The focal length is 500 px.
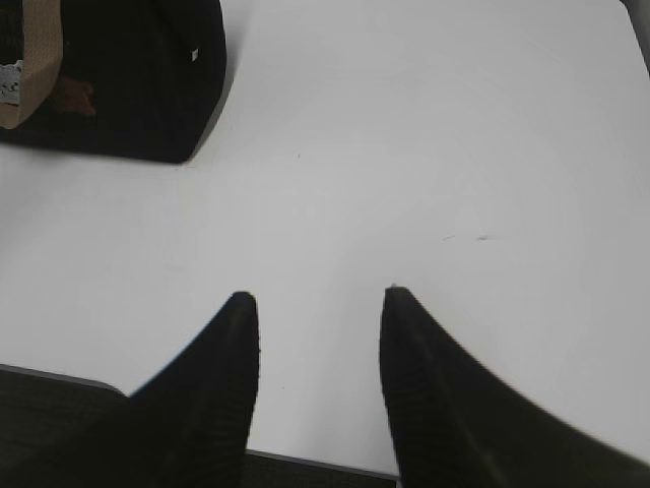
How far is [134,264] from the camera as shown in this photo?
36.5cm

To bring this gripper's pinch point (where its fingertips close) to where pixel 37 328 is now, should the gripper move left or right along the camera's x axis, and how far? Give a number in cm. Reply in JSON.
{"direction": "left", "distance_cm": 19.3}

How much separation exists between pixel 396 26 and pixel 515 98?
13.7 centimetres

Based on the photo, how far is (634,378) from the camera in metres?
0.30

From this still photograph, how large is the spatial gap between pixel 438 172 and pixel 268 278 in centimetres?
16.2

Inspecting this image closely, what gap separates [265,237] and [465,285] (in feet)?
0.49

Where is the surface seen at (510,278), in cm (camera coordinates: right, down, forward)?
(13.0, 3.7, 35.6)

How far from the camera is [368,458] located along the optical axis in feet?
0.92

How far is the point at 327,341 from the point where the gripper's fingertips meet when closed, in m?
0.22

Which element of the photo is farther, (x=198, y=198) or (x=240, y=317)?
(x=198, y=198)

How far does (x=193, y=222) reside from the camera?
15.08 inches

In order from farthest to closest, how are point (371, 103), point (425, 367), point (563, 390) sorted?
point (371, 103), point (563, 390), point (425, 367)

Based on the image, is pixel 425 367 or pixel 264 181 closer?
pixel 425 367

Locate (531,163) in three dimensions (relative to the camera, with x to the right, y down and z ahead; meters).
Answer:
(0.162, -0.049, 0.398)

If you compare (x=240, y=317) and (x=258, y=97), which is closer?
(x=240, y=317)

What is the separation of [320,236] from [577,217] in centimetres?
19.0

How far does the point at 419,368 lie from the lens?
86mm

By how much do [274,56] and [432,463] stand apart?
0.44 metres

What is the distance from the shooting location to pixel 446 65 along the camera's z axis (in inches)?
18.10

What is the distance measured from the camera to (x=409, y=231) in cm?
37.5

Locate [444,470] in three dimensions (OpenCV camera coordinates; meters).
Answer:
(0.016, 0.034, 0.070)

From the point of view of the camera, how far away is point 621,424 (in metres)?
0.29

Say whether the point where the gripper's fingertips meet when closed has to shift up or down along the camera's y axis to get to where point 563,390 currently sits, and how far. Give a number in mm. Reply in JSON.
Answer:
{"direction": "down", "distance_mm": 74}

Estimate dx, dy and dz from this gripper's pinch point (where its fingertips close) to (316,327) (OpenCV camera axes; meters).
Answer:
(-0.006, 0.044, 0.216)

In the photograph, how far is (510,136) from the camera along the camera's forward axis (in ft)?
1.36

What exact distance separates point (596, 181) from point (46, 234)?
0.42m

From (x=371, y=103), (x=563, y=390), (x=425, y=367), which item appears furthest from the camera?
(x=371, y=103)
